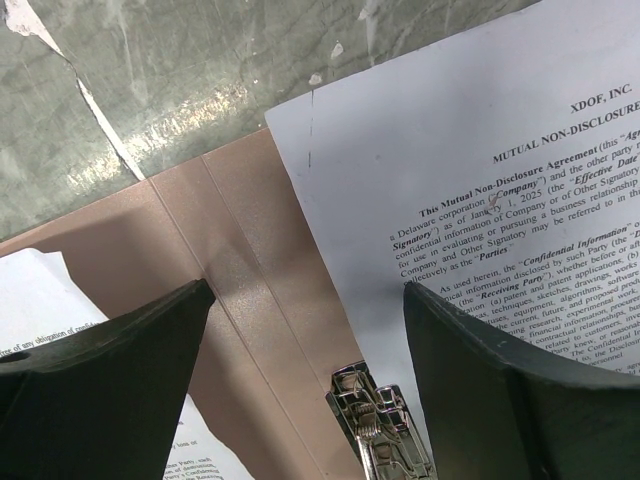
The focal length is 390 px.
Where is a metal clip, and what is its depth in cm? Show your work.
Position in the image: (374, 417)
Edges: (350, 443), (409, 413)
Apparent size = sqrt((409 - 350)^2 + (443 - 413)^2) = 66 px
Actual size ≈ 3.0 cm
Depth = focal length * actual size / apparent size = 390 * 3.0 / 66 = 17.7 cm
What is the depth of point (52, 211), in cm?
13.9
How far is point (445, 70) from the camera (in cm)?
12.5
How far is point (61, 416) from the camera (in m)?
0.067
